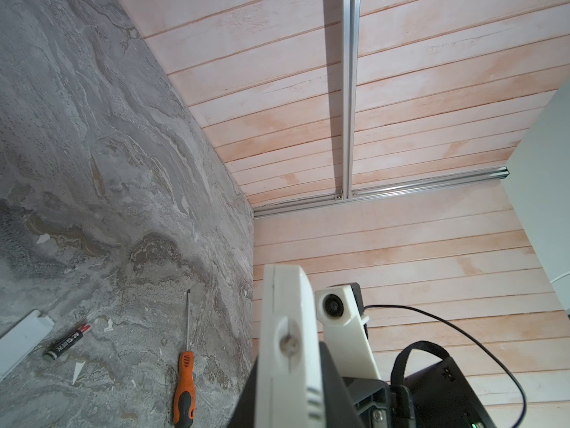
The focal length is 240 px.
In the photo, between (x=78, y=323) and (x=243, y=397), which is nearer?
(x=243, y=397)

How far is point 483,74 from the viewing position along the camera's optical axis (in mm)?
575

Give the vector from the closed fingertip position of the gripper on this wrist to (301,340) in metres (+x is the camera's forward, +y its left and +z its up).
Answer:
(-0.026, -0.003, 0.020)

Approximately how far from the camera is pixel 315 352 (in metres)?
0.069

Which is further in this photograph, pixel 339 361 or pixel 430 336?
pixel 430 336

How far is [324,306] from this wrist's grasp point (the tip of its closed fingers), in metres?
0.142

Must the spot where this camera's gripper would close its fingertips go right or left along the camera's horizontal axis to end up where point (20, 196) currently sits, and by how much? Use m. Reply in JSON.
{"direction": "left", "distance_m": 0.248}

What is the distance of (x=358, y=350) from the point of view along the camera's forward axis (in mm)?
212

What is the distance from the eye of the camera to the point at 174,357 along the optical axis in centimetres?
39.5

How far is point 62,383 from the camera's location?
0.776ft

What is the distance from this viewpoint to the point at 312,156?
2.539ft

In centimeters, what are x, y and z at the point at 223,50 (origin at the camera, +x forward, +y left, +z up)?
(50.4, 12.6, 31.3)

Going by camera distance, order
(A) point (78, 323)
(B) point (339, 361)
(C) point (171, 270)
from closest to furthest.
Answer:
(B) point (339, 361) < (A) point (78, 323) < (C) point (171, 270)

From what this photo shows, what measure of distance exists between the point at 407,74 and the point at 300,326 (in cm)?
66.6

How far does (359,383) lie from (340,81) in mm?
582

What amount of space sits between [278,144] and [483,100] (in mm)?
568

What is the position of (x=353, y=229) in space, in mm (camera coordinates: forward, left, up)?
(897, -259, -55)

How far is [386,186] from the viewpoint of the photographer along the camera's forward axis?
901 mm

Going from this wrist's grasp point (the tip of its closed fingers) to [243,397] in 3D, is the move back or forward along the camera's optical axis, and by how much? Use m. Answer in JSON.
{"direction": "back", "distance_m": 0.025}

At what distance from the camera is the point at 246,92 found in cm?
58.3

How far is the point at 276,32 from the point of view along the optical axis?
0.486m

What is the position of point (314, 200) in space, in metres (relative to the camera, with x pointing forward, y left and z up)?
(0.948, -0.117, 0.049)

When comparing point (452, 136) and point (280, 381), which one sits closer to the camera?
point (280, 381)

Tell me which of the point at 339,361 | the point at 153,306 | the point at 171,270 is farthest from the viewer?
the point at 171,270

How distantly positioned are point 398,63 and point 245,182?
21.59 inches

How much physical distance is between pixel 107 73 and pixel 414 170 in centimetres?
87.6

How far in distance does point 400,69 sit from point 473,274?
632mm
